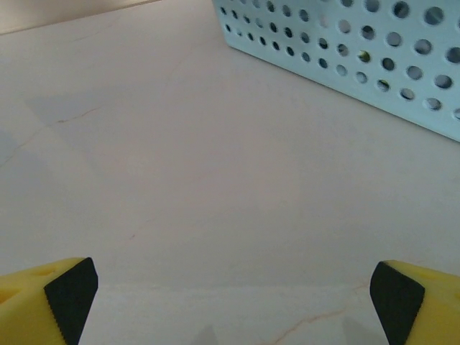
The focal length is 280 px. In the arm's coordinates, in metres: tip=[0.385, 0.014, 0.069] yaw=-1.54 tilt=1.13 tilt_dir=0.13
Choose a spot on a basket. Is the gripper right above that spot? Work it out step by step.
Basket: pixel (359, 57)
Spot straight below the gripper: (255, 308)
Error right in the image ≈ 0.078 m
Error up in the image ≈ 0.136 m
Image right, in the arm's axes = (cos(yaw), sin(yaw)) = (cos(-1.54), sin(-1.54)) = (0.031, -1.000)
Image up, in the arm's axes = (-sin(yaw), cos(yaw)) = (1.000, 0.031)
Move = error right × image right + error up × image up = 0.078 × (0.031, -1.000) + 0.136 × (1.000, 0.031) = (0.138, -0.074) m
Target = tip + move = (0.385, 0.014) + (0.138, -0.074) = (0.523, -0.060) m
Length of the move = √(0.138² + (-0.074)²) = 0.157 m
Lined up (within 0.02 m)? 0.157 ≥ 0.02, so no
